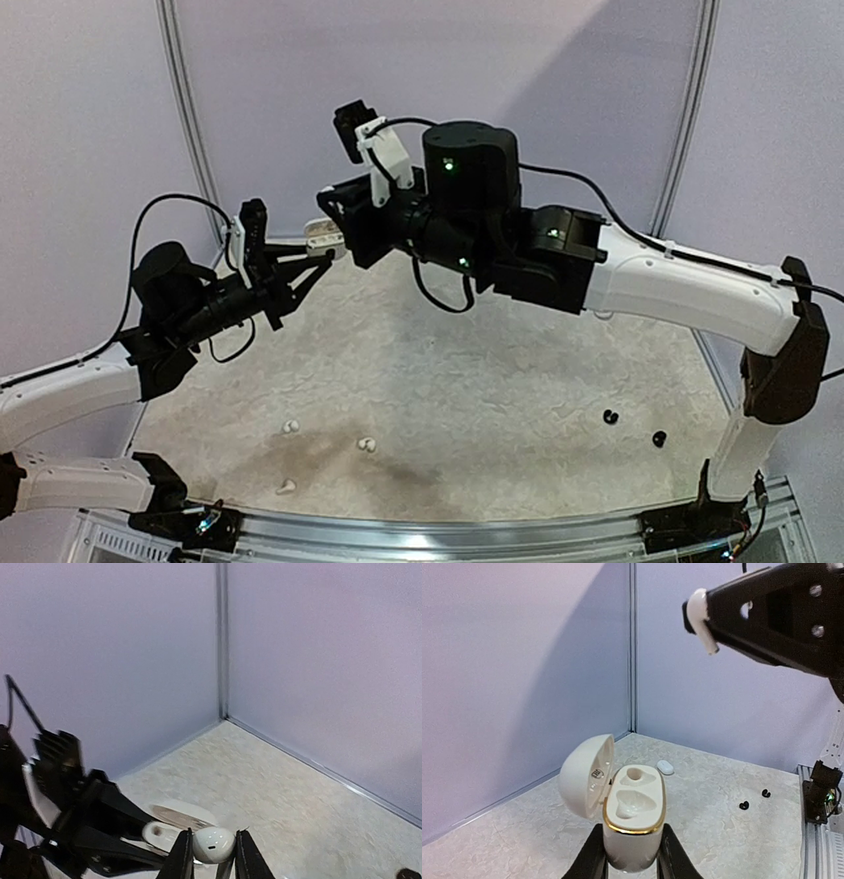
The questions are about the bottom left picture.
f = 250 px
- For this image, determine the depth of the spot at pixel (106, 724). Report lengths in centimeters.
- 60.4 cm.
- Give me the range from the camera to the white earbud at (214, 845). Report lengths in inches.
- 3.3 in.
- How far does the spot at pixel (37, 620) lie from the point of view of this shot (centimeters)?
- 38.2 cm.
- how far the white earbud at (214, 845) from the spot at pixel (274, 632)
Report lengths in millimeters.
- 631 mm.
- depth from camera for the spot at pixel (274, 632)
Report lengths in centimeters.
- 62.0 cm.
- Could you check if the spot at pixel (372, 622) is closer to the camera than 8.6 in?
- No.
